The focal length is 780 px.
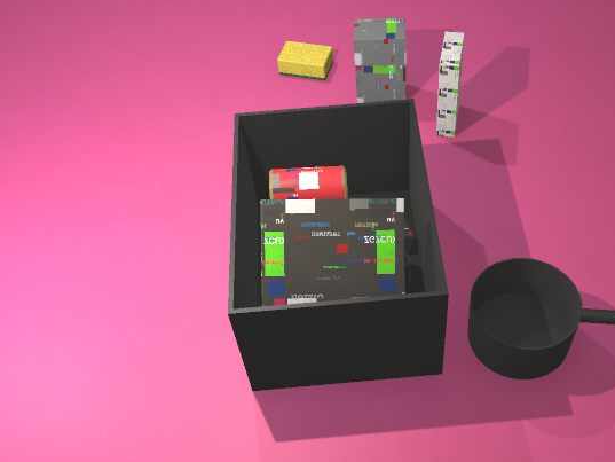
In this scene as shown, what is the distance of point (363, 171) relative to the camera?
55.93 inches

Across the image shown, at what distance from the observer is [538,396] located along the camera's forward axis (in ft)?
3.846

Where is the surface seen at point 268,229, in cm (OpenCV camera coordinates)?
(-5.4, -0.2, 108.5)

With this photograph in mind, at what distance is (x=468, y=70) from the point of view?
1.670m

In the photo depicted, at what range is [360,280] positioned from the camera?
3.584ft

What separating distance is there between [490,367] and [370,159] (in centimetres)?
43.0

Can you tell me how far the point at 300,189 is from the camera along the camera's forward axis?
1225mm

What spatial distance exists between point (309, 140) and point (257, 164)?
109 millimetres

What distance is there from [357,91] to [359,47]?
109mm

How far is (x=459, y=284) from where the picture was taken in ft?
4.324

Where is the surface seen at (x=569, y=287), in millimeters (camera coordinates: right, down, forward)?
(410, 88, 1194)

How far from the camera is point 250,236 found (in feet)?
4.326

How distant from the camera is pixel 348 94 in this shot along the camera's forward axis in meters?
1.654

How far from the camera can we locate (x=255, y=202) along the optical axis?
1447mm

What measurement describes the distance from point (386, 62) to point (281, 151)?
0.324 meters

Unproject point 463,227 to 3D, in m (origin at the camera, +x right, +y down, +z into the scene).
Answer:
(0.282, -0.006, 1.397)

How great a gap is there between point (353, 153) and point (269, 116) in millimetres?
169

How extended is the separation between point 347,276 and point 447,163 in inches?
19.79
